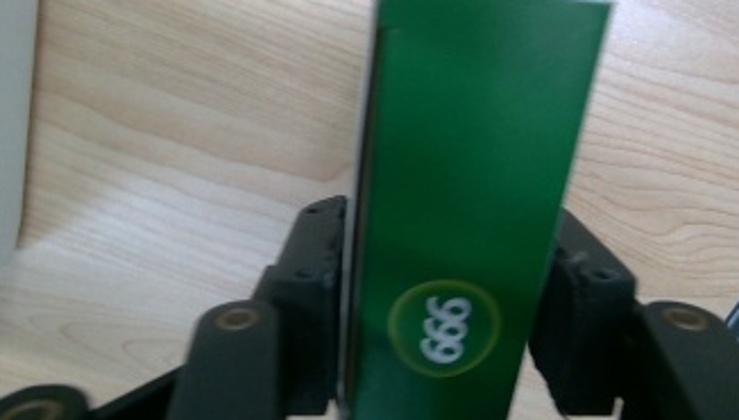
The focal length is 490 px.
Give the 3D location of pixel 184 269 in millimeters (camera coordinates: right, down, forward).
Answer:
(-84, 27, 229)

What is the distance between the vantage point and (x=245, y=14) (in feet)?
0.619

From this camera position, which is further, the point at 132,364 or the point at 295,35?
the point at 132,364

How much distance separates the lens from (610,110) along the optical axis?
7.80 inches

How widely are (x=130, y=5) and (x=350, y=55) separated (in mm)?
84

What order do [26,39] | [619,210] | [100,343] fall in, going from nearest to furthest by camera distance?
1. [26,39]
2. [619,210]
3. [100,343]

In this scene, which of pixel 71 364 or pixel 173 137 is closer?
pixel 173 137

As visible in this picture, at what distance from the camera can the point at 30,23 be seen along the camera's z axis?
0.183m

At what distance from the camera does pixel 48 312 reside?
239 mm

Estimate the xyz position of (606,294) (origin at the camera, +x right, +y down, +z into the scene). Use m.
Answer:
(0.036, 0.013, 0.074)

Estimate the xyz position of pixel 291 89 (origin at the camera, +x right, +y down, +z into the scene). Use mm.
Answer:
(-31, -48, 198)

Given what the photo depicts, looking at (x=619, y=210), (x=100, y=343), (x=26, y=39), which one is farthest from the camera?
(x=100, y=343)

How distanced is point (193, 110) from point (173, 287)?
8.4 cm

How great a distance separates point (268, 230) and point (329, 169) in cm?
4.0

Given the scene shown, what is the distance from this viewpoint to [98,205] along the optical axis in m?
0.219

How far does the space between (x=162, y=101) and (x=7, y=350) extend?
0.154 m

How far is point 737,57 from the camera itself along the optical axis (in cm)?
18.9

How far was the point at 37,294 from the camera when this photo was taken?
23.5cm

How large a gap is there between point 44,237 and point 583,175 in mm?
239

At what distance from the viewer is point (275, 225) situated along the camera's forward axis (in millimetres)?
220

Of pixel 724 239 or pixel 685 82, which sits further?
pixel 724 239

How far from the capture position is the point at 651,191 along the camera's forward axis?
0.691 feet

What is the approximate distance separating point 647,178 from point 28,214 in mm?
270
